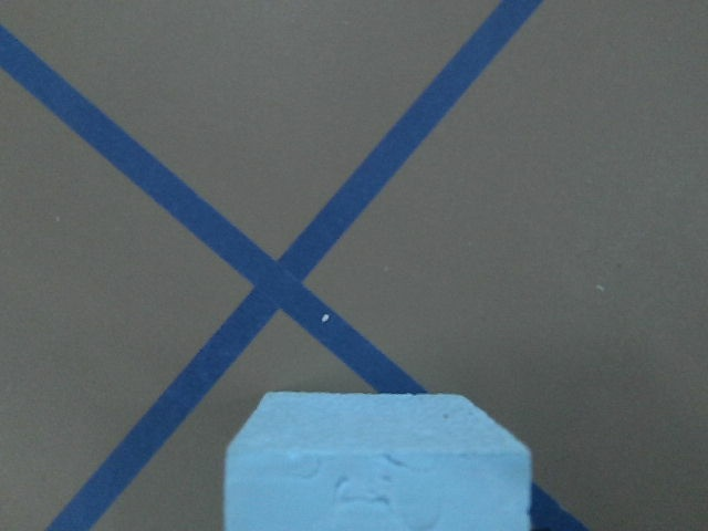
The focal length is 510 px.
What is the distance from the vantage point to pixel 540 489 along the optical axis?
0.156 meters

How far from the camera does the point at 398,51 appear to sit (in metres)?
0.160

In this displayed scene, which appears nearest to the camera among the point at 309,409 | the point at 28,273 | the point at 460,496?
the point at 460,496

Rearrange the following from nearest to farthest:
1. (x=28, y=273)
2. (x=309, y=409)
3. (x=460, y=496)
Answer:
(x=460, y=496) < (x=309, y=409) < (x=28, y=273)

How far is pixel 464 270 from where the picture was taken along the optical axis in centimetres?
15.8

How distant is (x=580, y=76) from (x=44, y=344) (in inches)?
7.22

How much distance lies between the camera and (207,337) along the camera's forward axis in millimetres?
154

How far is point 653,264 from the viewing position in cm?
16.1

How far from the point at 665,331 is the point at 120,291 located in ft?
0.551

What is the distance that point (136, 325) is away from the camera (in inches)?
6.01

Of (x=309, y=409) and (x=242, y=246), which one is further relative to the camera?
(x=242, y=246)

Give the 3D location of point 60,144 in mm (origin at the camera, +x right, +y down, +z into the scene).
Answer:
(-88, -37, 154)

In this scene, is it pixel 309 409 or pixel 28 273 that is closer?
pixel 309 409

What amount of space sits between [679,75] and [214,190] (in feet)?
0.500

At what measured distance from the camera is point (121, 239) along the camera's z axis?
0.154m

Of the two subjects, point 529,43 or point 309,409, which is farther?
point 529,43

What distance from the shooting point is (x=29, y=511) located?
0.489 feet

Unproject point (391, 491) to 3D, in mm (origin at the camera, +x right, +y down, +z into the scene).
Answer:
(7, 42, 97)

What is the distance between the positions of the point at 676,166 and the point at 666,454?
9.0cm

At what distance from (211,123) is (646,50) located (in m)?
0.140

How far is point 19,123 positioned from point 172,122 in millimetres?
45

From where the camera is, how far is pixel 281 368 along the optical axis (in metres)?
0.154

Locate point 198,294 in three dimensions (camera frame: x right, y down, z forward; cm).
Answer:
(-4.7, 0.8, 15.4)
